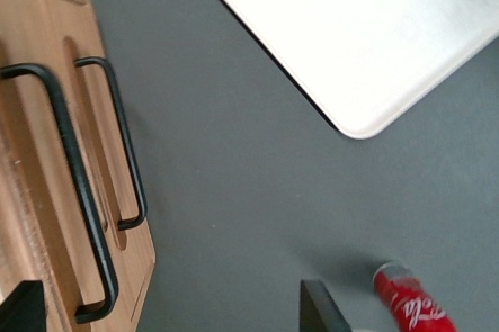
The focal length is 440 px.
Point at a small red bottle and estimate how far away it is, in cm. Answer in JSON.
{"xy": [426, 325], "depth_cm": 44.8}
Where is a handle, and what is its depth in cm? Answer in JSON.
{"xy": [95, 311], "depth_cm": 27.7}
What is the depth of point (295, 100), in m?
0.526
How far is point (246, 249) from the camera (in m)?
0.570
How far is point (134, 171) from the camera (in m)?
0.414
